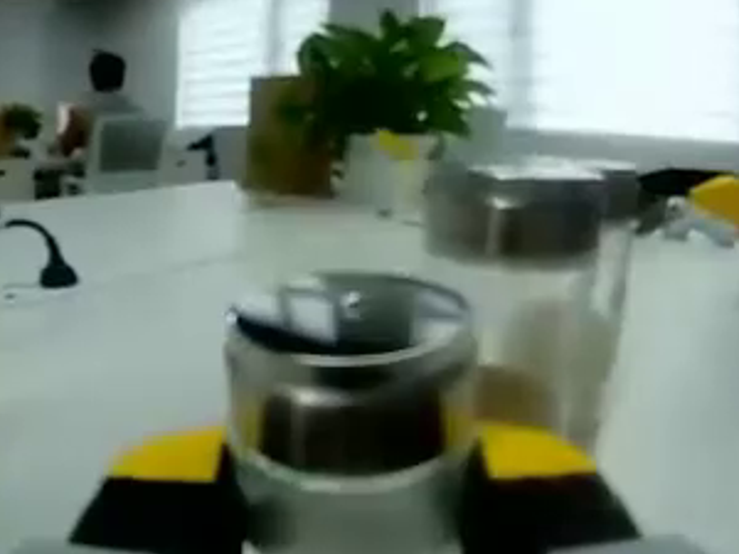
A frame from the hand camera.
relative depth the spot at <503, 102> wrt the spot at <671, 350> ... 210 centimetres
the spot at <323, 8> depth from viewpoint ... 296 centimetres
the spot at <232, 171> z-depth ... 369 centimetres
